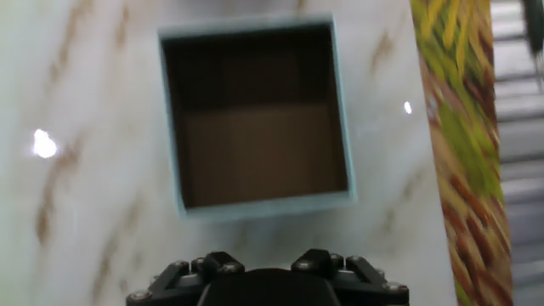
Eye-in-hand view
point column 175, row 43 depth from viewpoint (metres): 0.328
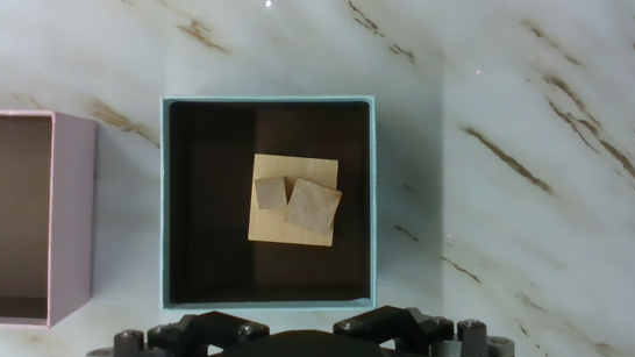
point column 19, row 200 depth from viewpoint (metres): 0.412
